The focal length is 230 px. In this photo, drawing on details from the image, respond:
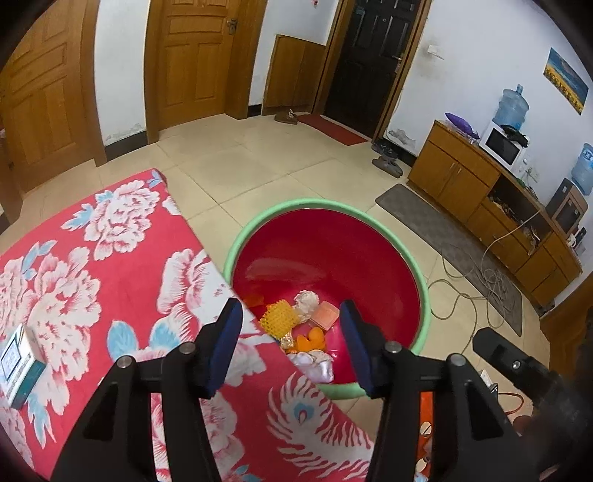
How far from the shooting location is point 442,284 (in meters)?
1.00

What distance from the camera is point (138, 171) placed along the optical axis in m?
1.14

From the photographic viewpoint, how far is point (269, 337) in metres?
0.17

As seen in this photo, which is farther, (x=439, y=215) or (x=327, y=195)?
(x=439, y=215)

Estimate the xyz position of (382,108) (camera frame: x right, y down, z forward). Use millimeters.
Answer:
(924, -1425, 1927)

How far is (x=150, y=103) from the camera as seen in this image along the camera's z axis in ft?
3.79

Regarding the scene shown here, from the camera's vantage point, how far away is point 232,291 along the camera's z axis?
19.3 cm

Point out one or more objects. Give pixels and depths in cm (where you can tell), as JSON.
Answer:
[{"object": "pale wrapper", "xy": [315, 365], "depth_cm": 33.4}, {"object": "pinkish flat packet", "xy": [325, 314], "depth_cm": 42.7}, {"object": "crumpled whitish wad", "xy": [307, 299], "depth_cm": 43.5}, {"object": "microwave", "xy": [502, 148]}, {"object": "red floral cloth", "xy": [111, 260], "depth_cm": 18.1}]

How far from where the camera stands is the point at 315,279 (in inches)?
16.85

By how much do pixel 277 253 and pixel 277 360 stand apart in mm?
194

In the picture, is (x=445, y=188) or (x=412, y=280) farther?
(x=445, y=188)

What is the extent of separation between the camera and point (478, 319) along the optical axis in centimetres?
88.6

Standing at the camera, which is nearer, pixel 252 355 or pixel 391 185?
pixel 252 355

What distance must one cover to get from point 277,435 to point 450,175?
172.1cm

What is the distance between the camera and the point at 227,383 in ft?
0.46

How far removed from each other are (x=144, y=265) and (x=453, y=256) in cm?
150.7

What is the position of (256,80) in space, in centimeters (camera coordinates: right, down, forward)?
(-34.7, -152.8, 168.8)

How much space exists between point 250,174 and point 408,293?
1.20 metres
